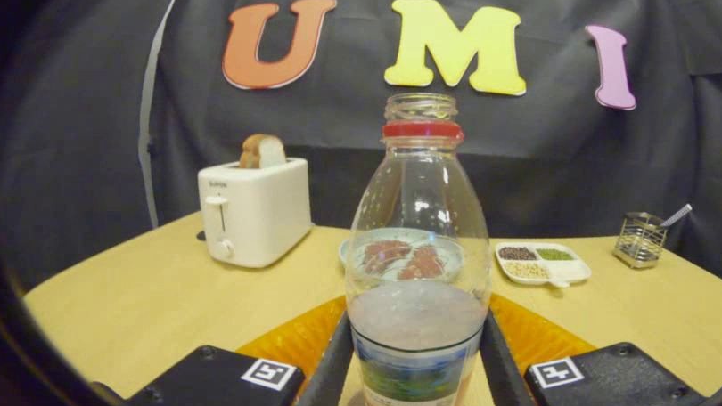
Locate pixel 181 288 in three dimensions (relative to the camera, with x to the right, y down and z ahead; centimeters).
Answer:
(-24.3, 13.1, 31.7)

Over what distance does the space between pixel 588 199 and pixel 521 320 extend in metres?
0.719

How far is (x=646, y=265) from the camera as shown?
31.3 cm

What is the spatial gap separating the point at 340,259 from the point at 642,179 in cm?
86.4

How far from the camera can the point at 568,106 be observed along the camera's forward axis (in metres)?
0.549

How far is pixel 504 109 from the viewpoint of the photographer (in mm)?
576

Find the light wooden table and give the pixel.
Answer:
[130,300]

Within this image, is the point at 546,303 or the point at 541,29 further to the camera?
the point at 541,29

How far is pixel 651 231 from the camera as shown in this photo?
32.4cm

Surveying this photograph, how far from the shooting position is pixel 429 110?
9.3 centimetres

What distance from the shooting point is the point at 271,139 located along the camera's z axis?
48.2 centimetres

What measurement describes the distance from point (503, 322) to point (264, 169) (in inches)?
15.32

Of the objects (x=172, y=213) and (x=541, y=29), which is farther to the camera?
(x=172, y=213)

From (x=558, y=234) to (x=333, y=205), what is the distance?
56.9 cm

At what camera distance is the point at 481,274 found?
0.319ft

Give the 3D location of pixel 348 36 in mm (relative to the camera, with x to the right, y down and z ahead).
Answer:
(-48, -455, 595)

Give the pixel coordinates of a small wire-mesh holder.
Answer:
[640,239]

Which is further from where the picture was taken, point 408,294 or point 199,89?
point 199,89

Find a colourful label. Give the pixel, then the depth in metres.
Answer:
(416, 377), 0.094 metres

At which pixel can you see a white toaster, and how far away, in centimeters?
(253, 211), 38.3 centimeters

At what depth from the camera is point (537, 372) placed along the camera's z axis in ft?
0.195
